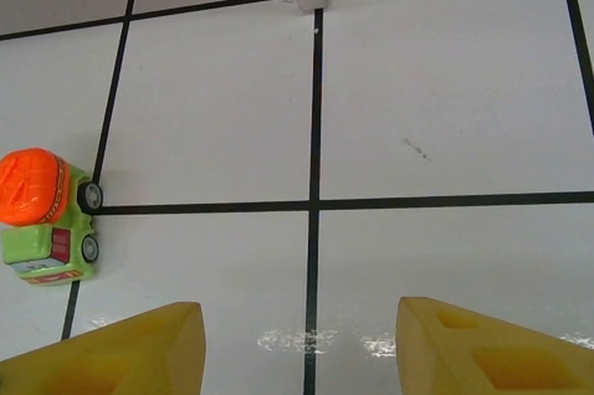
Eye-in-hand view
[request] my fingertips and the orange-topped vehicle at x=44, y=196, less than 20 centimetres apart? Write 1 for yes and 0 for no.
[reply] 1
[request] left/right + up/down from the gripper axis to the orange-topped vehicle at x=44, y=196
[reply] 9.3 centimetres left / 2.6 centimetres down
